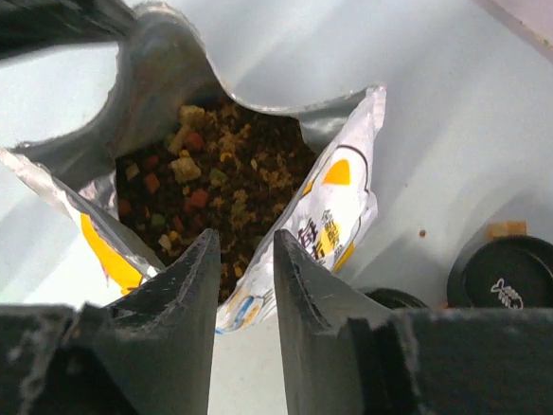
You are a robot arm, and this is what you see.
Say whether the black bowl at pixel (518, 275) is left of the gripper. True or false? False
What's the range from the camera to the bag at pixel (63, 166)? 22.2 cm
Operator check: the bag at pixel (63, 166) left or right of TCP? Left
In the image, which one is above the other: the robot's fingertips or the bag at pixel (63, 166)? The bag at pixel (63, 166)
